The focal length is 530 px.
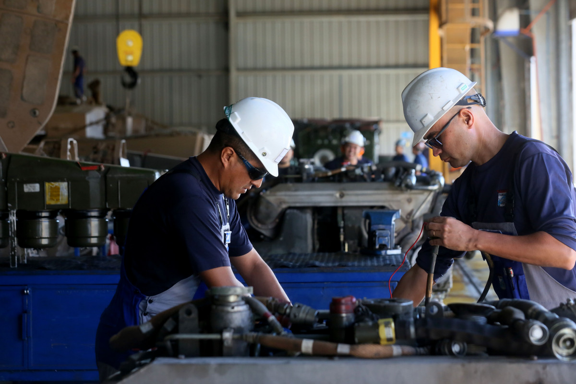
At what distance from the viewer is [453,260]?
208cm

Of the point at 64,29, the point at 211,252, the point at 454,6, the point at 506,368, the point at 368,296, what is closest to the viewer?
the point at 506,368

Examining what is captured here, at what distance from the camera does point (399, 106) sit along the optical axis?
1384 centimetres

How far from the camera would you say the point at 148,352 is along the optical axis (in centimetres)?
133

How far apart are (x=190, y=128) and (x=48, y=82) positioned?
16.5 ft

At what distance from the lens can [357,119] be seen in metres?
9.88

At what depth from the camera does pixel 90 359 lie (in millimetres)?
3035

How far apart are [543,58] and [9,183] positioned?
9950 millimetres

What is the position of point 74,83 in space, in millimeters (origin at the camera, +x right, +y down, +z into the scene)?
(-4632, -2355, 11555)

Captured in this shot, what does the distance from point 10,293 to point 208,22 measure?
39.3 feet

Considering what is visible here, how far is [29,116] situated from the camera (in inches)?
164

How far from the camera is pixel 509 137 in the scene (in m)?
1.85

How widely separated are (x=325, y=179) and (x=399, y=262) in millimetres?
1617

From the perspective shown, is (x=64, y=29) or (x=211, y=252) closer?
(x=211, y=252)

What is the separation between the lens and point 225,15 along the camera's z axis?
13875 mm

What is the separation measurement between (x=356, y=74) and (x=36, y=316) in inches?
468

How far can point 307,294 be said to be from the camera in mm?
3059

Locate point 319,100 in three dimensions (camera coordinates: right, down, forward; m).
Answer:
(0.82, -2.39, 13.89)

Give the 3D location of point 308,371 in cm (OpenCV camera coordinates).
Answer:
(4, 39, 116)

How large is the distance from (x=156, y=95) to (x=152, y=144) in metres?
6.16

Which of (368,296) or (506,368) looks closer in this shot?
(506,368)

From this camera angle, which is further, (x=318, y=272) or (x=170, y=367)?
(x=318, y=272)

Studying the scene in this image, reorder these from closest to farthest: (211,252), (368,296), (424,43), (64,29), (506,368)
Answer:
(506,368)
(211,252)
(368,296)
(64,29)
(424,43)
